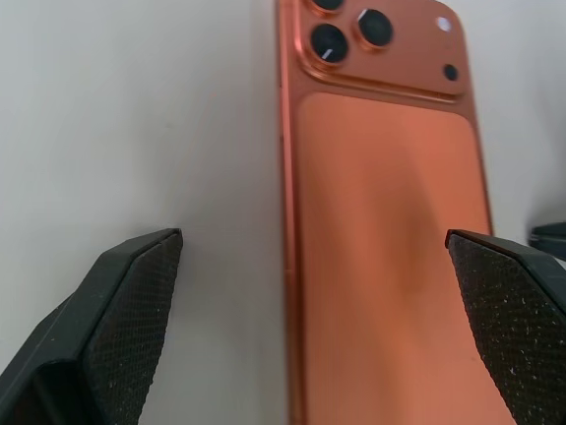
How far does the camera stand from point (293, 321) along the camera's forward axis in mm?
101

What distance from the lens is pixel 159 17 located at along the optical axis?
0.355ft

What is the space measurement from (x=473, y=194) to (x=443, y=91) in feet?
0.121

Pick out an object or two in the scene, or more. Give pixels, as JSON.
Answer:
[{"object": "slim orange phone", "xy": [383, 226]}]

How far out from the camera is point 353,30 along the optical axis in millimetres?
118

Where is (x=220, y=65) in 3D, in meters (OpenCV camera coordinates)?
(-0.018, -0.043, 0.112)

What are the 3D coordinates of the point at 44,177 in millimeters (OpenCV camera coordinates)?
(-57, -8, 92)

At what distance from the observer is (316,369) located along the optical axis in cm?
9.8

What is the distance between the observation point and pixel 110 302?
0.063m

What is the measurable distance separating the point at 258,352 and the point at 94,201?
56mm

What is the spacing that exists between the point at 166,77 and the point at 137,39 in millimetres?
13

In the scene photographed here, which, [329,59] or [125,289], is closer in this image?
[125,289]

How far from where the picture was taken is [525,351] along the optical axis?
0.069m

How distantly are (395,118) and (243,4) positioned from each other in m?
0.059

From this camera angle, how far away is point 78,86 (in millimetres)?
98

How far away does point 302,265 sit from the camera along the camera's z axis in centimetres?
10.2

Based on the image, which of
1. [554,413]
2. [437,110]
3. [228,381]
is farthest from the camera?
[437,110]

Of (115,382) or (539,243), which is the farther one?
(539,243)
